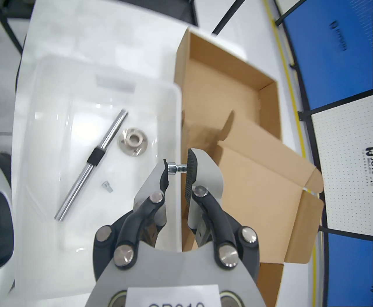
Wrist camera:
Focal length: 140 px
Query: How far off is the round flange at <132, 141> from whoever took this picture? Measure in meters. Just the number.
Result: 0.277
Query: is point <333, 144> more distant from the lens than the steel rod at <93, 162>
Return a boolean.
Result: True
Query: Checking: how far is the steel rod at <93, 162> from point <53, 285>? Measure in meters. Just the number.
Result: 0.206
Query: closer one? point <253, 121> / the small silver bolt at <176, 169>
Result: small silver bolt at <176, 169>
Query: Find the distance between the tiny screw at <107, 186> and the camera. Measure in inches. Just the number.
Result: 10.3
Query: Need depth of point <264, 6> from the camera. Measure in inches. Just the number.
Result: 77.7
